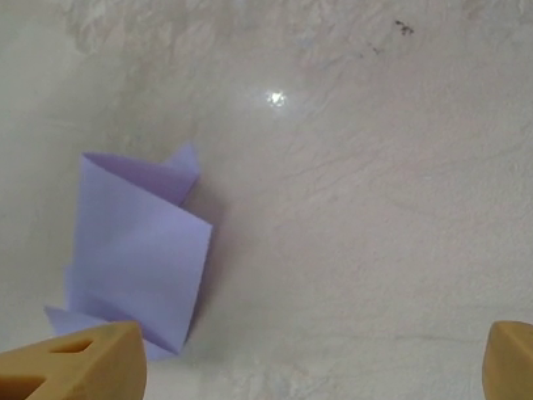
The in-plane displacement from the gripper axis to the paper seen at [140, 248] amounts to 4.4 inches left and 4.9 inches down.
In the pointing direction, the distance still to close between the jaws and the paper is 7.7 inches.
